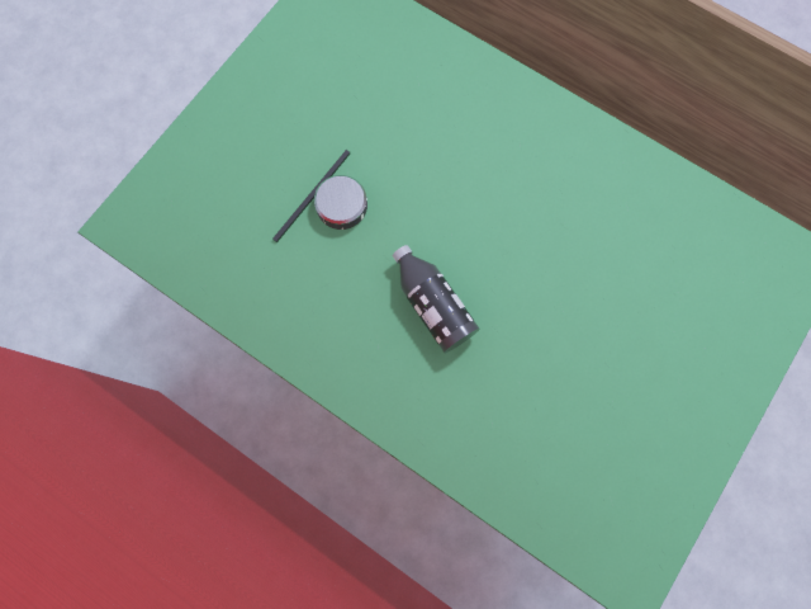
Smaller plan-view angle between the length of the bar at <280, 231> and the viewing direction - 36°
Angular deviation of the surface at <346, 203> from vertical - 90°
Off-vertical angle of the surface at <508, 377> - 90°
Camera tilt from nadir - 14°
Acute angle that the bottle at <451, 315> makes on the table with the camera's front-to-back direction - 33°
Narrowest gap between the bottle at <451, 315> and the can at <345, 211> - 87 millimetres
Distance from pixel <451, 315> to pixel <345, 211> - 245 millimetres
